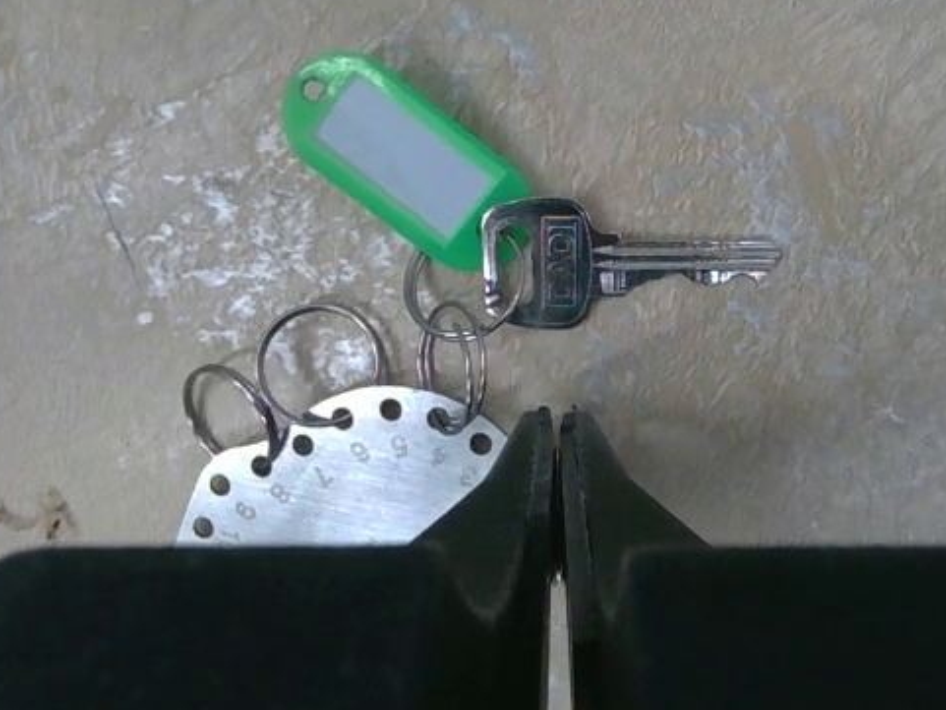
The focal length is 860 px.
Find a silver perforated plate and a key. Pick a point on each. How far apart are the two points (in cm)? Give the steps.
Silver perforated plate: at (360, 484), depth ≈ 16.4 cm
Key: at (592, 264), depth ≈ 15.7 cm
Gap across the image ≈ 6.2 cm
Depth gap = 16.4 - 15.7 = 0.7 cm
Straight-line distance = √(gap across the image² + depth gap²) = √(6.2² + 0.7²) = 6.2 cm
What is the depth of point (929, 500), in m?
0.156
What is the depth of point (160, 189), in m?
0.167
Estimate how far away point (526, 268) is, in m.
0.159
